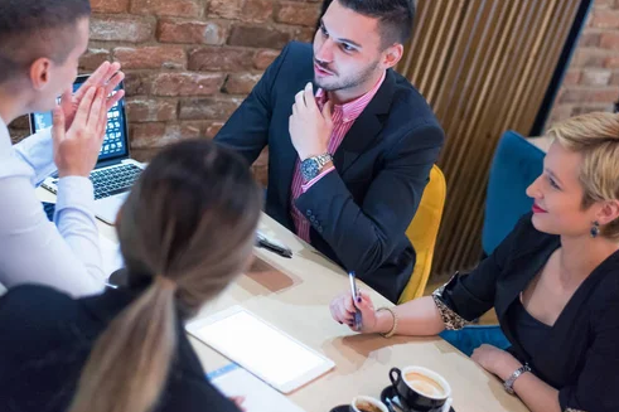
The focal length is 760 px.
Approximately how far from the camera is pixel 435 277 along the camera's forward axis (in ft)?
11.9

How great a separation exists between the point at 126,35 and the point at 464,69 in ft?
4.80

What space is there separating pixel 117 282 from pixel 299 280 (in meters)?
0.46

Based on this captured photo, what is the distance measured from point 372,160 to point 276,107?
1.04 ft

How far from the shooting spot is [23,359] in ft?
3.13

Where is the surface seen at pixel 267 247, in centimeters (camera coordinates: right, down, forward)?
(-10, 10, 188)

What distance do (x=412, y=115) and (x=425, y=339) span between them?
0.64m

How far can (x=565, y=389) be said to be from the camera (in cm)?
153

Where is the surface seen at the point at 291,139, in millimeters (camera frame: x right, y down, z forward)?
(-46, -175, 1988)

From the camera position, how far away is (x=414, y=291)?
217cm

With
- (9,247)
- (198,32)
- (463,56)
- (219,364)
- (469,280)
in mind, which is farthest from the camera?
(463,56)

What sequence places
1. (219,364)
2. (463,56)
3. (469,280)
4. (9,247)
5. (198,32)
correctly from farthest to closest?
1. (463,56)
2. (198,32)
3. (469,280)
4. (219,364)
5. (9,247)

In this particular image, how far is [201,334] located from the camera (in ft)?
4.81

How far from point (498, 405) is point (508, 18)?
2012 mm

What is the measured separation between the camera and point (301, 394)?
1.38 m

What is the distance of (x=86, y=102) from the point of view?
5.10 feet

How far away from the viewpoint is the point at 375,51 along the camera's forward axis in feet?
6.57

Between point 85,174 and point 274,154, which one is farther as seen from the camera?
point 274,154

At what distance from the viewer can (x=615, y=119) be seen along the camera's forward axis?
5.29ft

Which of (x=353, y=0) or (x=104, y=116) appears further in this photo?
(x=353, y=0)

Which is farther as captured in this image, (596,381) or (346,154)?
(346,154)

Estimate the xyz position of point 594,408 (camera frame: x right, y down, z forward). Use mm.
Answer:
(553, 394, 1483)

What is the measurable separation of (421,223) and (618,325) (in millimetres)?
741
